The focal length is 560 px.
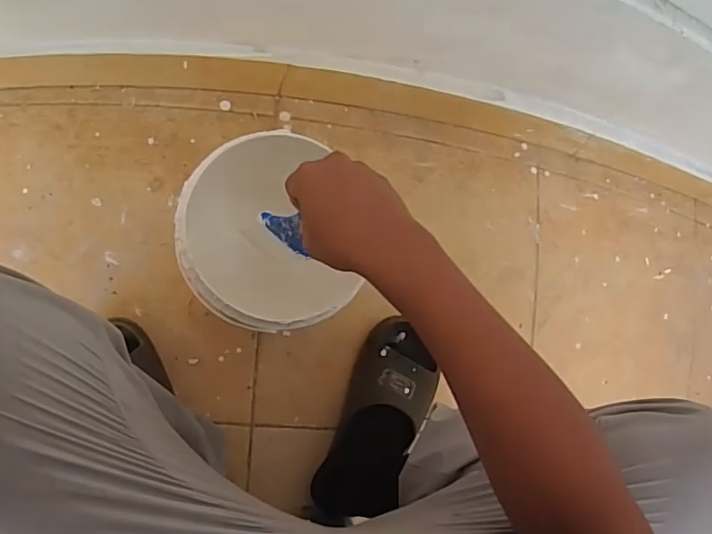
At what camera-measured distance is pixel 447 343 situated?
342 millimetres

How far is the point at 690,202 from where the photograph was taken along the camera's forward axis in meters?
0.917

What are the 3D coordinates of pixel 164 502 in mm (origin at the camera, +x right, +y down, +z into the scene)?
(-108, 135, 284)

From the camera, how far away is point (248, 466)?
2.134ft

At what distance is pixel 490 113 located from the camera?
2.489 ft

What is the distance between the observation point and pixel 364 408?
0.652m

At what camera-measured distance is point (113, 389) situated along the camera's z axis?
300 mm

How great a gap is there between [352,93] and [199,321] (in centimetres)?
34.2

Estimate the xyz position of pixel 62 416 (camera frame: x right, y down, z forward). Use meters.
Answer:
(-0.156, 0.077, 0.259)

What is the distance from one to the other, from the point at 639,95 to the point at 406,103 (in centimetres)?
31.7

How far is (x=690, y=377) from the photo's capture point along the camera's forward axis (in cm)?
89.2

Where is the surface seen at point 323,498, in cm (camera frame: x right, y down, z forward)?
(-3.5, 28.3, 63.9)

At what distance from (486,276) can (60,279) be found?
0.564m

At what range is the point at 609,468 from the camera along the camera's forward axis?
302mm

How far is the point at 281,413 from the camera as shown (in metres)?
0.665
